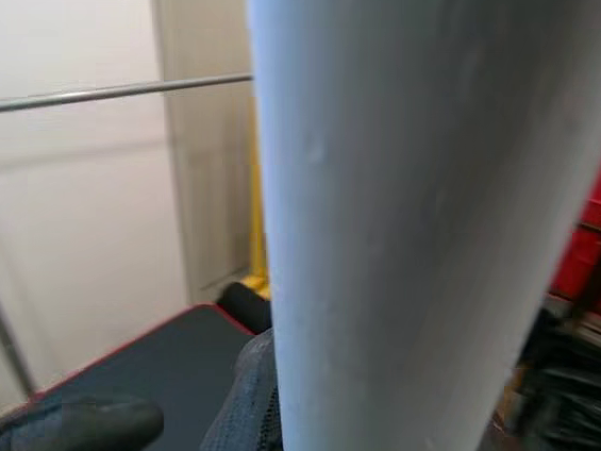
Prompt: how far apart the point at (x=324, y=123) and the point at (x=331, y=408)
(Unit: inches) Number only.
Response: 2.1

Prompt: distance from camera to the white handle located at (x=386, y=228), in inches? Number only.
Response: 2.6

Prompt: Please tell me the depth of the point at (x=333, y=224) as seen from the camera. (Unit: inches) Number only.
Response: 2.7

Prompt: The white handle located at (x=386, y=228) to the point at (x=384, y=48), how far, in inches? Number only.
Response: 1.0

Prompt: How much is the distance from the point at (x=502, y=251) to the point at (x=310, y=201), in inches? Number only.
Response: 1.2

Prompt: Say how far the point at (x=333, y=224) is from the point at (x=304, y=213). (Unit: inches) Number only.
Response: 0.2

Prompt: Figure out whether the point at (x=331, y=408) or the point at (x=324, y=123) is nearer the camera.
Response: point at (x=324, y=123)

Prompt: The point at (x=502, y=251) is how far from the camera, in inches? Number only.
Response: 2.6

